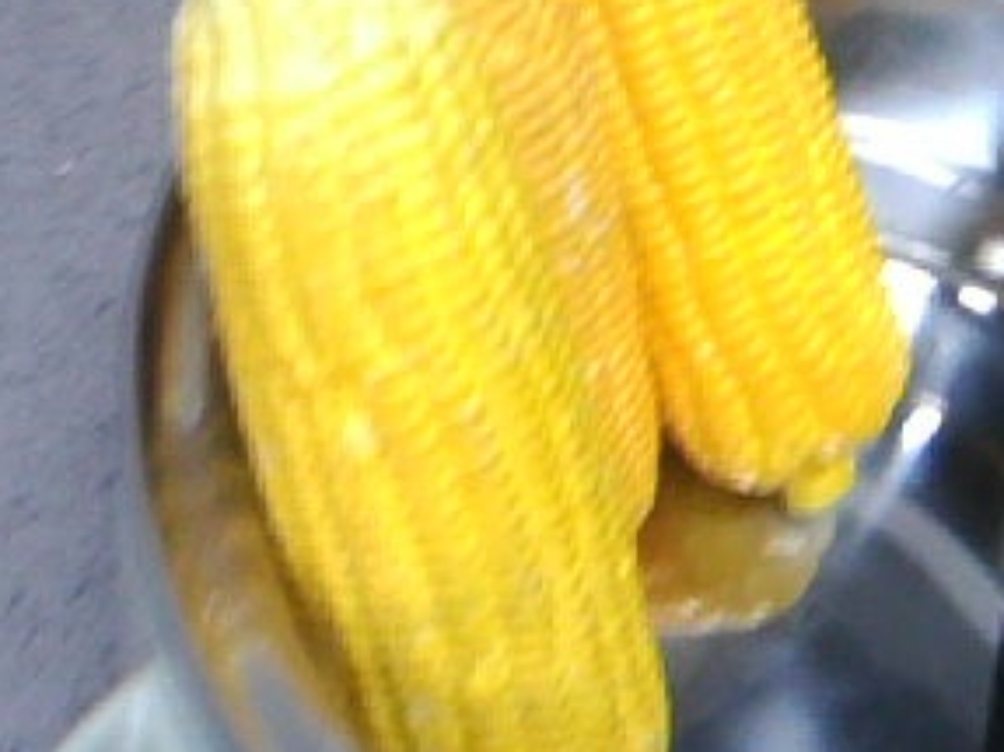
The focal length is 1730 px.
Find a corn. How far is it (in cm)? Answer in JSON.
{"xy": [453, 526], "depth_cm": 24.2}
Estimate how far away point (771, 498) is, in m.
0.346
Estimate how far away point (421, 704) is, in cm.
25.4
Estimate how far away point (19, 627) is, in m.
0.380
